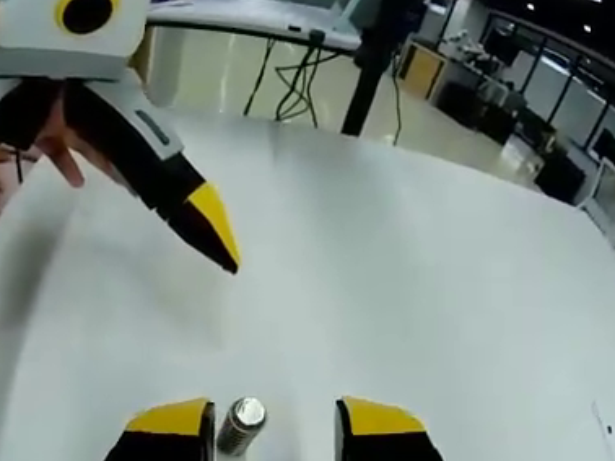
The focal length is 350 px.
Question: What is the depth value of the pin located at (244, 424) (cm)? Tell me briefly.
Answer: About 11.7 cm from the camera.

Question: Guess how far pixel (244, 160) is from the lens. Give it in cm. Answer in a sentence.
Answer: That's 36.8 cm.

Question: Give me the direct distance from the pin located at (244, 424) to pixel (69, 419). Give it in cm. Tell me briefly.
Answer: About 10.0 cm, straight-line.

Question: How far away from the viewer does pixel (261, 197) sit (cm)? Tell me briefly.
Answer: About 32.2 cm from the camera.

